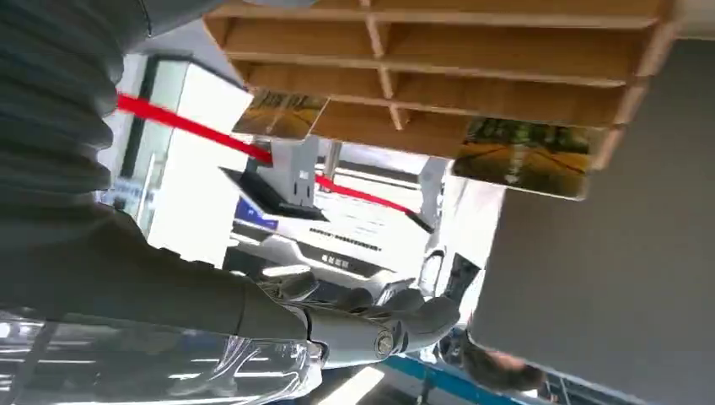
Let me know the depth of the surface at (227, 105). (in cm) 364
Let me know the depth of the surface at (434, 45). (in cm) 17
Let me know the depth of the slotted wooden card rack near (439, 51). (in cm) 17
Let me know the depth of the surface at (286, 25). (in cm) 20
